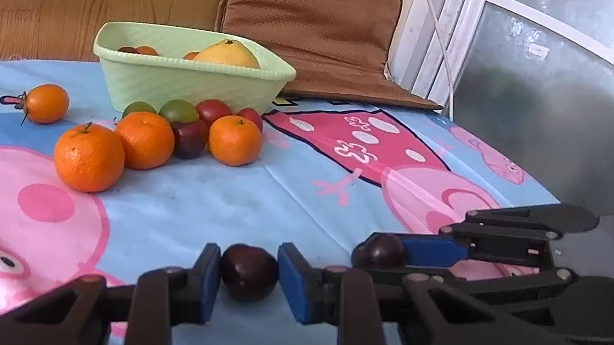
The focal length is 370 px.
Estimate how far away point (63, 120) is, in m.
0.259
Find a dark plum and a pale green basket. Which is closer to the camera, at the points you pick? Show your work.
Dark plum: at (249, 280), depth: about 14.7 cm
Pale green basket: at (186, 86), depth: about 28.5 cm
Comparison: 14.7 < 28.5
Answer: dark plum
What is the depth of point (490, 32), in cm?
57.6
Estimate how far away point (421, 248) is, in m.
0.190
